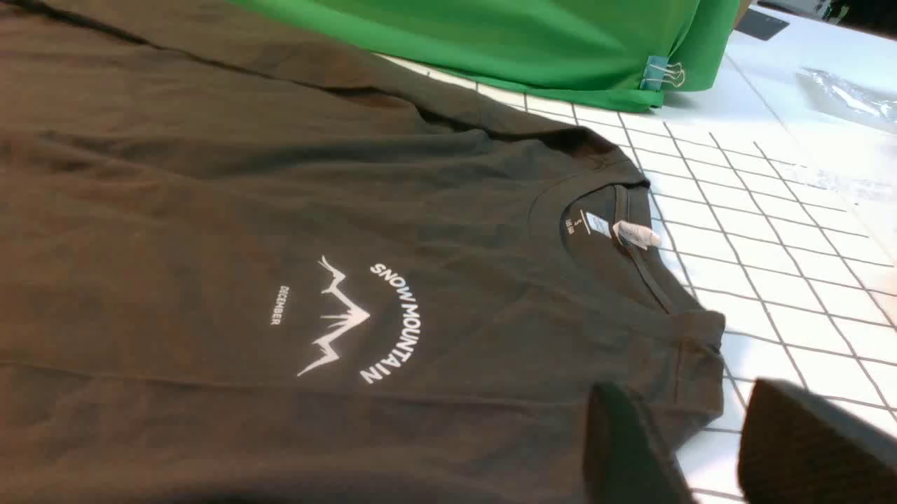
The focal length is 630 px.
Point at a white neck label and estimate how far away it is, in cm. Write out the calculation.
Position in the image: (634, 234)
Endpoints: (613, 225), (660, 244)
Size in pixels = √((660 - 613)² + (244 - 225)²) = 51 px
Physical size ≈ 3.4 cm
Depth = focal length × physical size / size in pixels = 630 × 3.4 / 51 = 42.0 cm
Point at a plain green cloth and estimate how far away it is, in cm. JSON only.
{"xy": [490, 35], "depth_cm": 62.9}
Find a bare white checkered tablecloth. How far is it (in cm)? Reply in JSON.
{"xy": [771, 266], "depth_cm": 45.5}
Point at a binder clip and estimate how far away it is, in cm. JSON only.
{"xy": [661, 69], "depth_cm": 63.6}
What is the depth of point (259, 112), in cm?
47.8
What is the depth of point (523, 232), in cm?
42.7
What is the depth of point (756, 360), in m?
0.37
